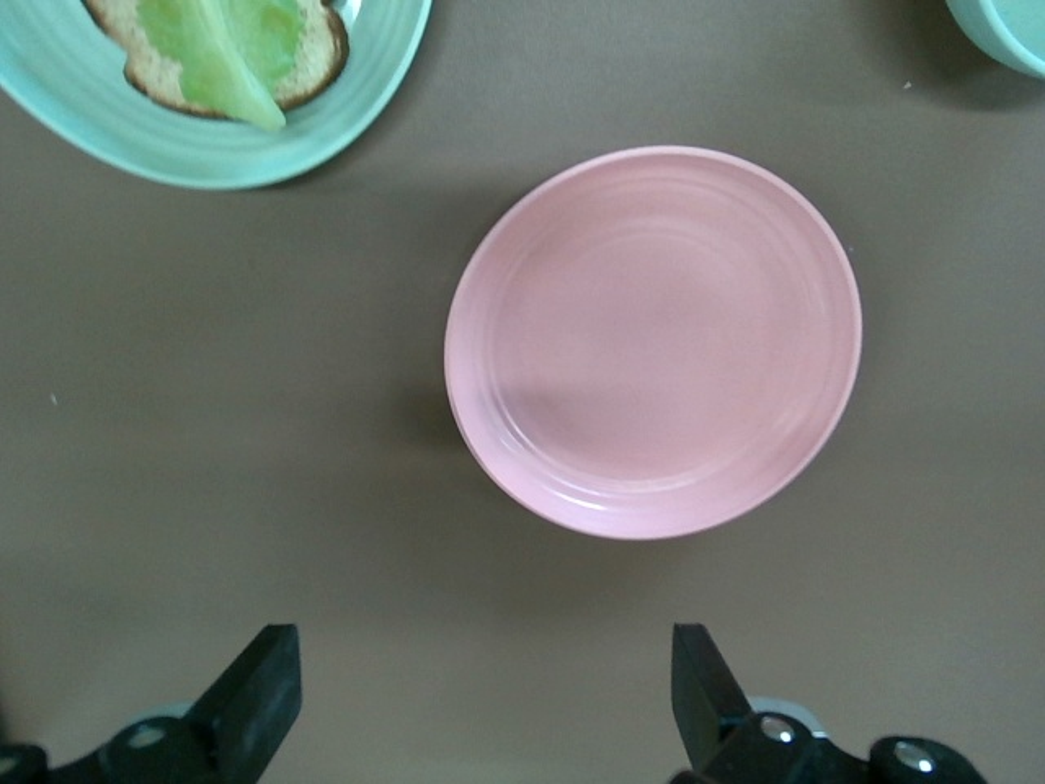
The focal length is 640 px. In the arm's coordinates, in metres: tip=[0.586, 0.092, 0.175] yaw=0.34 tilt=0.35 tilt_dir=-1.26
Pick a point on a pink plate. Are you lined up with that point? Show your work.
Pink plate: pixel (655, 325)
Spot straight below the gripper: (508, 376)
Offset right in the image ≈ 0.075 m
Offset up in the image ≈ 0.023 m
Image right, in the arm's axes = (cos(yaw), sin(yaw)) = (cos(0.34), sin(0.34)) = (0.943, 0.333)
Image up, in the arm's axes = (-sin(yaw), cos(yaw)) = (-0.333, 0.943)
Move = offset right × image right + offset up × image up = 0.075 × (0.943, 0.333) + 0.023 × (-0.333, 0.943) = (0.063, 0.047) m
Goal = tip + move = (0.586, 0.092) + (0.063, 0.047) = (0.649, 0.139) m
Distance to move = √(0.063² + 0.047²) = 0.079 m
Lined up (within 0.02 m)? 0.079 ≥ 0.02, so no
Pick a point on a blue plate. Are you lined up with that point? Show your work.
Blue plate: pixel (59, 64)
Spot straight below the gripper: (508, 376)
Offset right in the image ≈ -0.183 m
Offset up in the image ≈ 0.145 m
Image right, in the arm's axes = (cos(yaw), sin(yaw)) = (cos(0.34), sin(0.34)) = (0.943, 0.333)
Image up, in the arm's axes = (-sin(yaw), cos(yaw)) = (-0.333, 0.943)
Move = offset right × image right + offset up × image up = -0.183 × (0.943, 0.333) + 0.145 × (-0.333, 0.943) = (-0.221, 0.076) m
Goal = tip + move = (0.586, 0.092) + (-0.221, 0.076) = (0.365, 0.168) m
Distance to move = √((-0.221)² + 0.076²) = 0.234 m
Lined up (within 0.02 m)? 0.234 ≥ 0.02, so no
